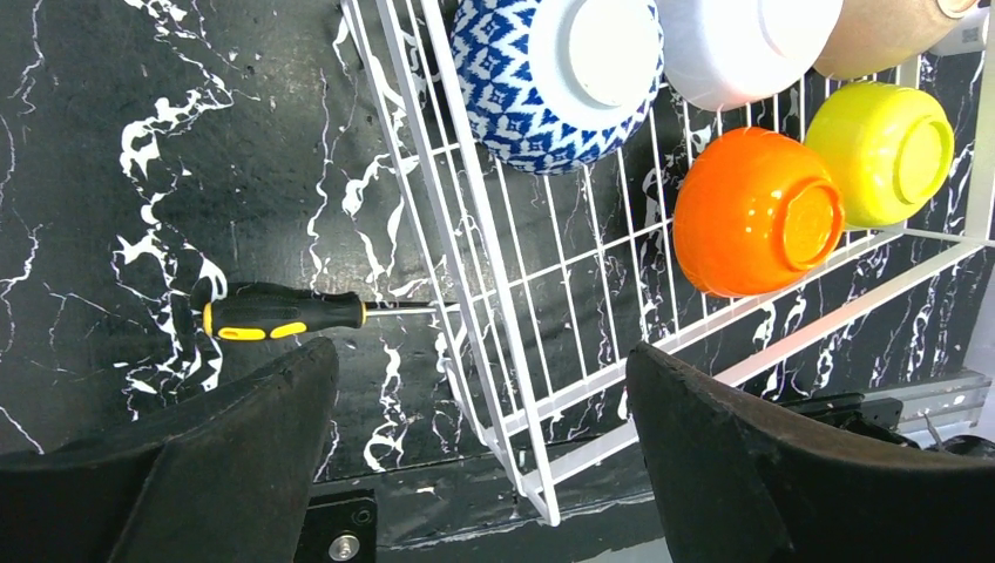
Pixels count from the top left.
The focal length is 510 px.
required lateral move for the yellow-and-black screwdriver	left
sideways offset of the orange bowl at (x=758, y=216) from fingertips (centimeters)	right 16
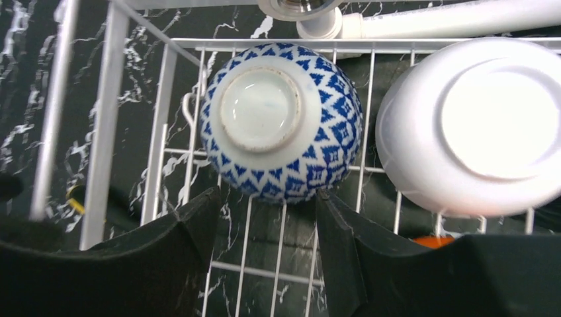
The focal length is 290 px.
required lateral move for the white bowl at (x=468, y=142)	right
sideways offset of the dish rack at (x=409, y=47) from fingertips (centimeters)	right 10
